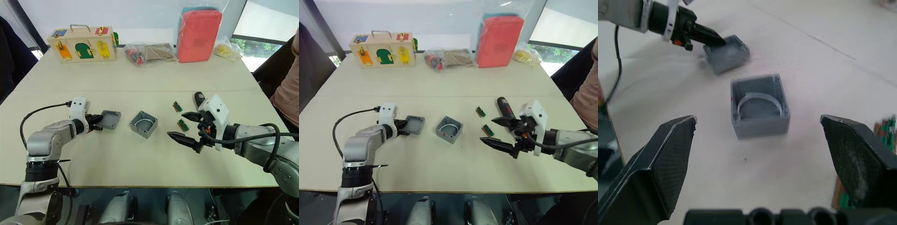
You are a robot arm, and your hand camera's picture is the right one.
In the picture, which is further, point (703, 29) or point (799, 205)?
point (703, 29)

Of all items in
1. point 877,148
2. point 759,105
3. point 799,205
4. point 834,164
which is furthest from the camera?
point 759,105

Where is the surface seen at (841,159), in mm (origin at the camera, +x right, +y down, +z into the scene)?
(43, 22, 81)

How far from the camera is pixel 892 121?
0.734ft

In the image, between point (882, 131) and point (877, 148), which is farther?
point (882, 131)

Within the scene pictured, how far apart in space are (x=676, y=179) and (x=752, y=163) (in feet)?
0.543

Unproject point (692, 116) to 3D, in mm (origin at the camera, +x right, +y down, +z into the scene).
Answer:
(-31, 3, 103)

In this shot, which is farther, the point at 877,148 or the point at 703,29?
the point at 703,29

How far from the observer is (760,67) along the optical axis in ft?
1.130

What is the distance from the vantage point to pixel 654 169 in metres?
0.060

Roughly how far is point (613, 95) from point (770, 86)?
0.997 ft

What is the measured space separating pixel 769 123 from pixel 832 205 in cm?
11.2

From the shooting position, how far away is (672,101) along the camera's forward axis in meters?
0.321

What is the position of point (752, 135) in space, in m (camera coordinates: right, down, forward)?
(0.009, 0.033, 0.250)

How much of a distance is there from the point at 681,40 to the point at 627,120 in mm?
167

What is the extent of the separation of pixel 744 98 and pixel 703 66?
14.2 centimetres

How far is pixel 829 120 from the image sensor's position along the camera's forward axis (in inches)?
3.75

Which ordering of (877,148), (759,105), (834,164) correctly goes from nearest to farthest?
(877,148), (834,164), (759,105)

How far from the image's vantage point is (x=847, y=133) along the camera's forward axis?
0.077 m

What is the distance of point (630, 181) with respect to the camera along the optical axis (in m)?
0.056

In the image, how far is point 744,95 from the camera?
278 millimetres

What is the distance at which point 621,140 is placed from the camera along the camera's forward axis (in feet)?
0.943

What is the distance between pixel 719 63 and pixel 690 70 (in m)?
0.069
